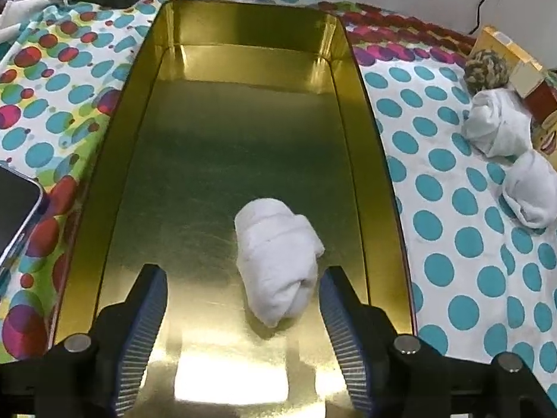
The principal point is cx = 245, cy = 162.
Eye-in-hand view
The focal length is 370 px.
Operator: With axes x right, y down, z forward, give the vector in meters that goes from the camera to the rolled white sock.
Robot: (0.016, 0.040, 0.160)
